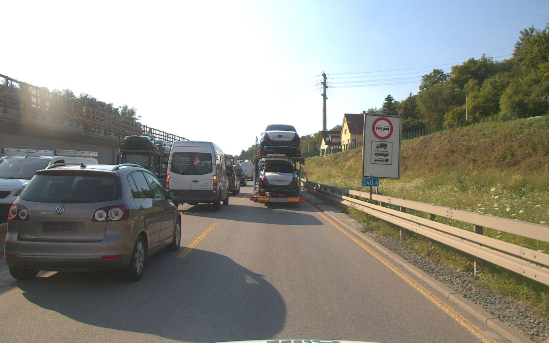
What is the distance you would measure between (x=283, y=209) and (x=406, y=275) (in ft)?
44.4

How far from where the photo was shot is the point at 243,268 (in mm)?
7525

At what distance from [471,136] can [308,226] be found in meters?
34.9

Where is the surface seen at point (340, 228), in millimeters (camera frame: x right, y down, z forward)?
(1751, 1617, 13072)

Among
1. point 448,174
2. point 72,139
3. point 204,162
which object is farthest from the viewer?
point 72,139

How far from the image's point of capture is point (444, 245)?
8.35 metres

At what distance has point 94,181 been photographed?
18.5 ft

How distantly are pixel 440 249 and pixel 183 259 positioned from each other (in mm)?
4645

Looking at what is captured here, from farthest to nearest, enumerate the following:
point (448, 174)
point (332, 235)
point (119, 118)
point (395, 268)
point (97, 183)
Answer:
point (119, 118) > point (448, 174) > point (332, 235) > point (395, 268) > point (97, 183)

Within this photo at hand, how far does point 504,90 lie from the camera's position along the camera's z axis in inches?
2660

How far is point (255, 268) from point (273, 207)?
45.8ft

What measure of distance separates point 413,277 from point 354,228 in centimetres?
577

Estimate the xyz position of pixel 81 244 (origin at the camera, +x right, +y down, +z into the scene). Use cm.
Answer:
(-229, 84, 536)

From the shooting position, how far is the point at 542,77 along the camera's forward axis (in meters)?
58.7

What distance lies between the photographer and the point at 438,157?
43419 millimetres

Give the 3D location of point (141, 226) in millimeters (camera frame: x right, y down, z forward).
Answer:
(-1927, 774, 6487)

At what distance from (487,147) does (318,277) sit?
33.4m

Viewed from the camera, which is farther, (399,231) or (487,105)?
(487,105)

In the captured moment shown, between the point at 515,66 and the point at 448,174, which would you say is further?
the point at 515,66

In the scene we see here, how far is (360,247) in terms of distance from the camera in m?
9.70

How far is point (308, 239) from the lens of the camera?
35.4 ft

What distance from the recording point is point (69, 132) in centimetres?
3540

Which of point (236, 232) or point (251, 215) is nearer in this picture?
point (236, 232)
